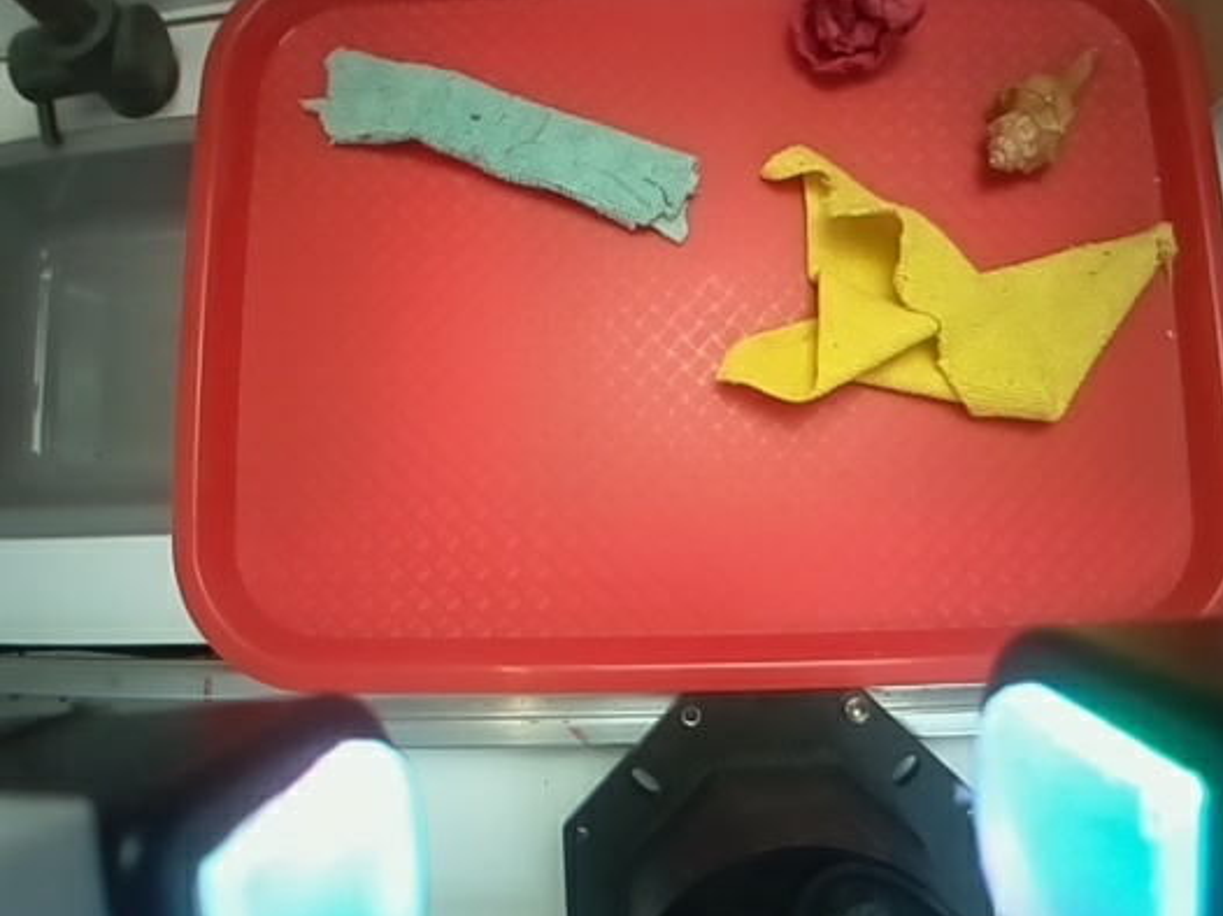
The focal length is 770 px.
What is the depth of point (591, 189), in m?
0.295
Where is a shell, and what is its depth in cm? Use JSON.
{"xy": [1035, 117], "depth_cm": 28.6}
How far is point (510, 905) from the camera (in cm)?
28.3
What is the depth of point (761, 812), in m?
0.230
